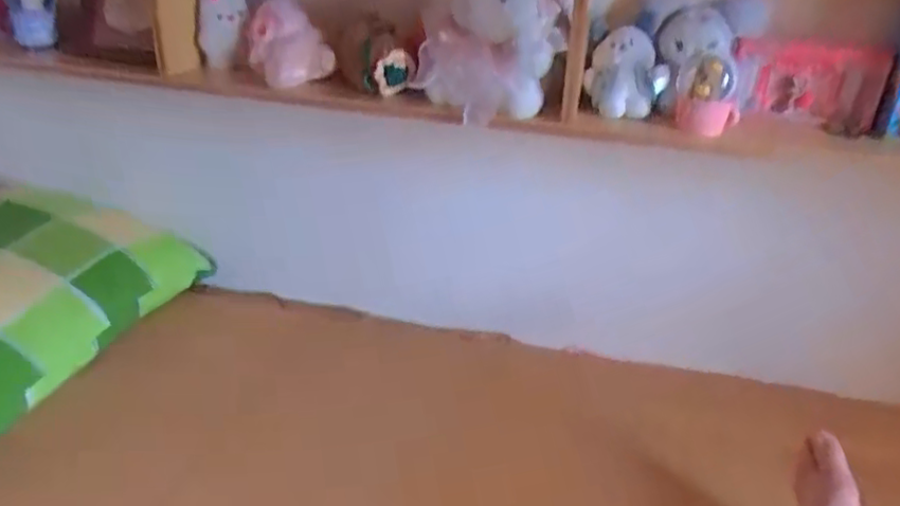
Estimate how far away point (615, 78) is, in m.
0.77
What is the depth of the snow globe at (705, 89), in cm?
75.7
